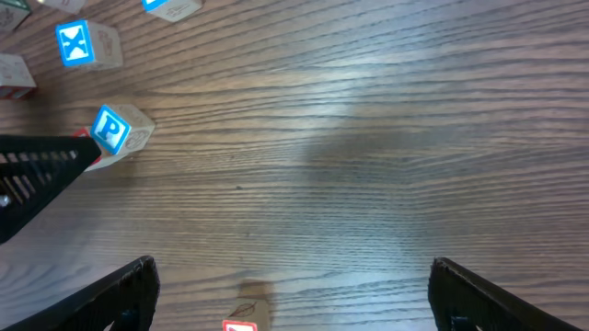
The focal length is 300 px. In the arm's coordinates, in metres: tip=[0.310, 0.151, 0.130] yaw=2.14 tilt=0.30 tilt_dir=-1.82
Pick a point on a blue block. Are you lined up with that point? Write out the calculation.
Blue block: at (109, 132)
Where the gripper would land: (331, 173)
Offset right in the picture ~ -0.171 m
Offset up in the picture ~ 0.030 m
Picture right, in the arm's axes = (cos(yaw), sin(yaw)) = (cos(2.14), sin(2.14)) = (-0.539, 0.842)
Picture up, in the arm's axes = (-sin(yaw), cos(yaw)) = (-0.842, -0.539)
Move = offset right * picture right + offset up * picture up = -0.171 * (-0.539, 0.842) + 0.030 * (-0.842, -0.539) = (0.067, -0.160) m
Target = tip + move = (0.310, 0.151) + (0.067, -0.160) = (0.377, -0.009) m
Distance to move = sqrt(0.067**2 + (-0.160)**2) = 0.173 m
Lined up (within 0.02 m)? 0.173 >= 0.02, so no
